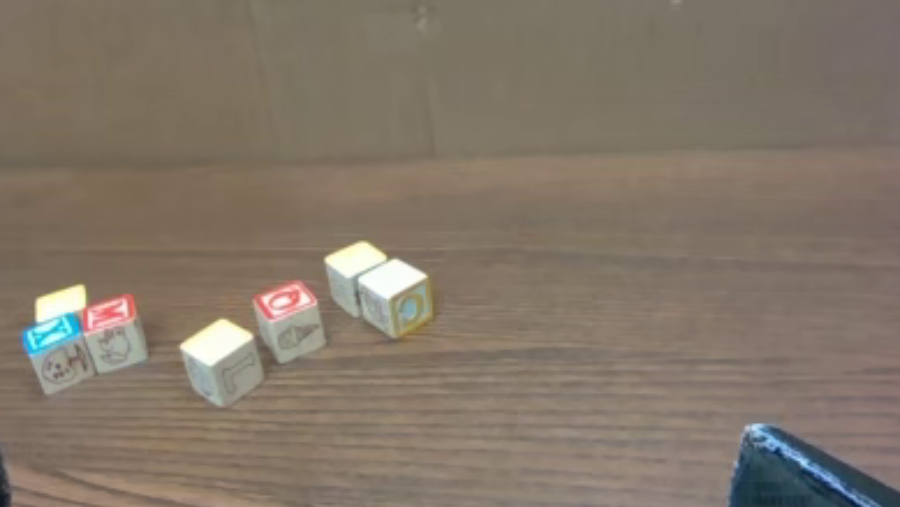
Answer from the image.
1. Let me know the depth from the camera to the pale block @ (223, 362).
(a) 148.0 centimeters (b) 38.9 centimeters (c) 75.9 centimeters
b
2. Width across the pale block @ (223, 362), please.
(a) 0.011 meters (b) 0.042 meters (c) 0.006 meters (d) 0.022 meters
b
